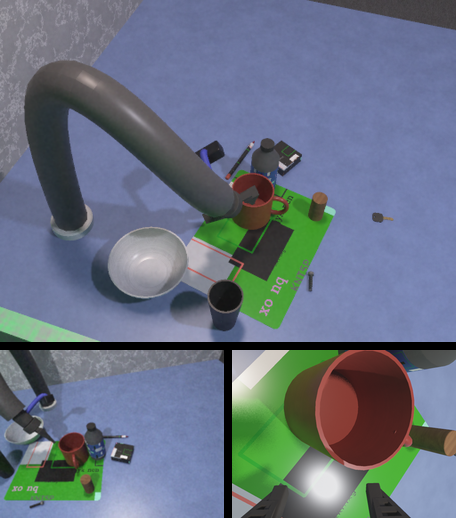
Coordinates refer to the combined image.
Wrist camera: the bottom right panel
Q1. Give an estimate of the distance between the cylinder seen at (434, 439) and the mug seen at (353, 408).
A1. 109 mm

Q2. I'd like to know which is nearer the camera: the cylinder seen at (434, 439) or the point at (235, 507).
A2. the point at (235, 507)

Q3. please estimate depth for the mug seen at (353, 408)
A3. 231 mm

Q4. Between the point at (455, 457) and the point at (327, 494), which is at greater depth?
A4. the point at (455, 457)

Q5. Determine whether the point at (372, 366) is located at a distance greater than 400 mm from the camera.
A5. no

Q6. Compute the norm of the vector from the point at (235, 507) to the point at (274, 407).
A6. 104 mm

